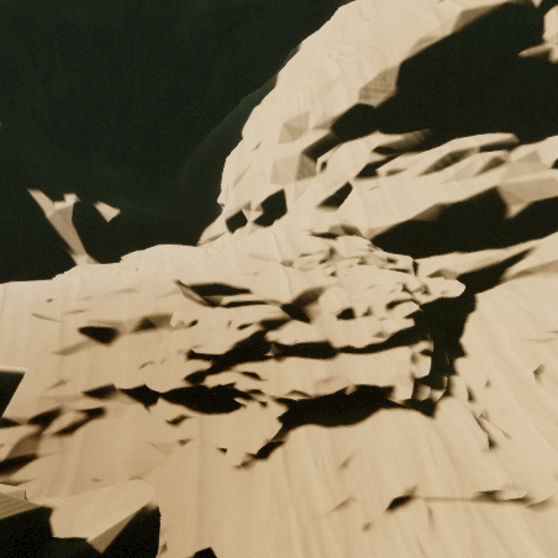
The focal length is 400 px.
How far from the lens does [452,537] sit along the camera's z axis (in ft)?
24.4

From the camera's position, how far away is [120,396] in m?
11.1

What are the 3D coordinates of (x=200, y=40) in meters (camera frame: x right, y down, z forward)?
(-4.95, -14.84, 25.54)

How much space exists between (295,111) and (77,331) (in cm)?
1108

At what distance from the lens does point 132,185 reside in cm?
2298

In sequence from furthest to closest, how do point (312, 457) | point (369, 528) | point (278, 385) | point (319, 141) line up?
1. point (319, 141)
2. point (278, 385)
3. point (312, 457)
4. point (369, 528)

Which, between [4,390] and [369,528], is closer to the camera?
[4,390]

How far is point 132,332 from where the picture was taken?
465 inches

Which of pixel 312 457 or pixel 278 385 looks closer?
pixel 312 457

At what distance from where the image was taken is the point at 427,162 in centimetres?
1390

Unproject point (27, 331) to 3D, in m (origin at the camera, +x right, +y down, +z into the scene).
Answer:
(-7.99, 1.69, 12.27)

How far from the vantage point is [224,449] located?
9.28 meters

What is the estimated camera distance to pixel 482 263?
13.0 metres

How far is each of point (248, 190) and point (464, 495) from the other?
1337 centimetres

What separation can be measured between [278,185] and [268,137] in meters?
2.08

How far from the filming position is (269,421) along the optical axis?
9310 millimetres

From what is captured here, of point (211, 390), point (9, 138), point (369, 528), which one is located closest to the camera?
point (369, 528)

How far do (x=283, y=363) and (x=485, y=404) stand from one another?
16.8 ft

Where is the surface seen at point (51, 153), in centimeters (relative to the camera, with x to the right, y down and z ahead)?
(-1210, -658, 2109)

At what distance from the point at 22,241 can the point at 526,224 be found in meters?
21.1

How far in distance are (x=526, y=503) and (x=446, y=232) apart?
27.6 feet

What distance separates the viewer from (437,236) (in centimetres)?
1358
